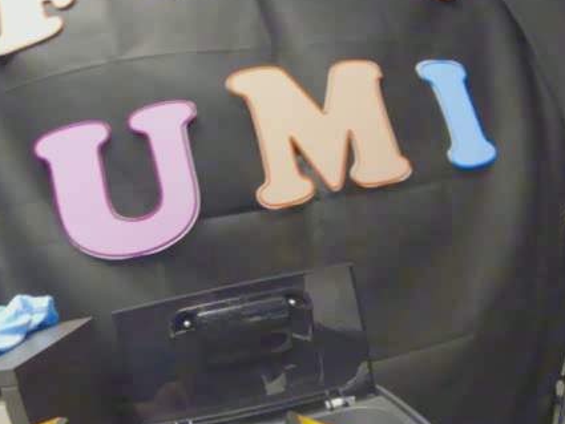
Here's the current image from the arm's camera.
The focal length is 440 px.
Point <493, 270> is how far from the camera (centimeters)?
88.9
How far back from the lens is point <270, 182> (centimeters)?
80.5
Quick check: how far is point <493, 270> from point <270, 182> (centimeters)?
54.5
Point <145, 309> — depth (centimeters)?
55.1
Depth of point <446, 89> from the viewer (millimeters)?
935
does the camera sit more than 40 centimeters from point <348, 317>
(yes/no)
Yes
